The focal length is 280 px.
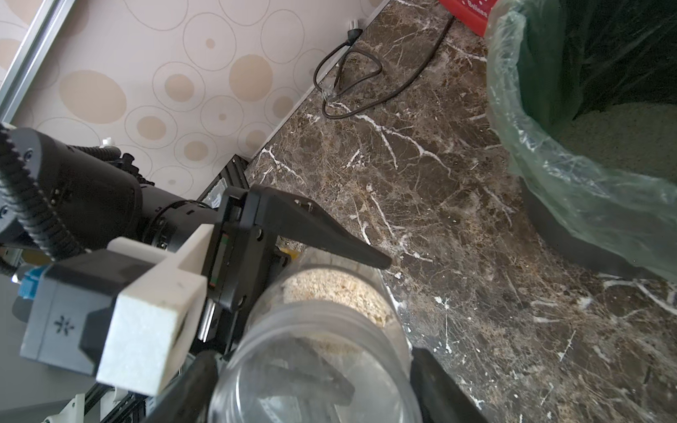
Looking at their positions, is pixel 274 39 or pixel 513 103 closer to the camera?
pixel 513 103

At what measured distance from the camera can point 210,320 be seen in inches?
6.39

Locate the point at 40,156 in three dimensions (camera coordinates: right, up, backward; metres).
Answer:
(-0.144, 0.025, -0.123)

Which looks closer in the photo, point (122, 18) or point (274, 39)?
point (122, 18)

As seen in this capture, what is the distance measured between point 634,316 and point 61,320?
448mm

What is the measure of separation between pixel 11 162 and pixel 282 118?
2.287 ft

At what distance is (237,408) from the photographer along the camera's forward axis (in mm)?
85

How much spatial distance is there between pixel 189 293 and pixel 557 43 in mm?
298

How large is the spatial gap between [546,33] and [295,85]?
0.59 m

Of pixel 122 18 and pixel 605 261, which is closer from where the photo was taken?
pixel 605 261

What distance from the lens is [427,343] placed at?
1.296 feet

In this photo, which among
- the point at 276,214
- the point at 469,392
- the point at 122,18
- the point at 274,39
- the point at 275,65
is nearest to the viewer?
the point at 276,214

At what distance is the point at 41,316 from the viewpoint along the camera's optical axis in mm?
81

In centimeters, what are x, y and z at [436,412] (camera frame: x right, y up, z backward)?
(2.5, -4.9, -7.7)

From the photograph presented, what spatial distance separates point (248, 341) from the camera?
0.293ft

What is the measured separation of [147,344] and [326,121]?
567mm

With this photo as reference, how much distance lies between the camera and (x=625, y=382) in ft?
0.99

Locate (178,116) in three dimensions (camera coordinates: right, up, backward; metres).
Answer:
(-0.369, 0.202, -0.611)

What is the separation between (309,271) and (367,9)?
0.71 m

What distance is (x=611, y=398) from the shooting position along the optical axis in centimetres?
30.2

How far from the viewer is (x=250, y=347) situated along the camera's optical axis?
0.282 feet

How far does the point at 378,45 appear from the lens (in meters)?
0.59

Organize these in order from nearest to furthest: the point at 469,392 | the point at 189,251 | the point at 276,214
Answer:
the point at 189,251 < the point at 276,214 < the point at 469,392
